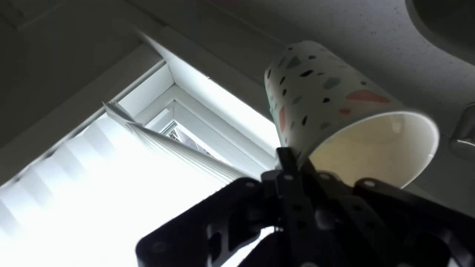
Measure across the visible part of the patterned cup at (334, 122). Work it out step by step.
Real size ~ 12.6 cm
Edges: (264, 75), (416, 176)
Apparent size = sqrt((416 - 264)**2 + (176 - 75)**2) = 182 px
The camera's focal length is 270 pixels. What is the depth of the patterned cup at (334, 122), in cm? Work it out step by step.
Depth = focal length * real size / apparent size = 270 * 12.6 / 182 = 18.7 cm
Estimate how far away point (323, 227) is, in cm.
10.6
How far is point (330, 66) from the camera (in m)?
0.17
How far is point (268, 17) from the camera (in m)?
0.51
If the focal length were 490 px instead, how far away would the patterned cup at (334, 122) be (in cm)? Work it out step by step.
Depth = focal length * real size / apparent size = 490 * 12.6 / 182 = 33.9 cm
